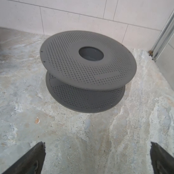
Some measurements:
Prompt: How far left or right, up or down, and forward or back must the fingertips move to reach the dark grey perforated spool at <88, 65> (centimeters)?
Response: left by 1.3, up by 3.5, forward by 13.2

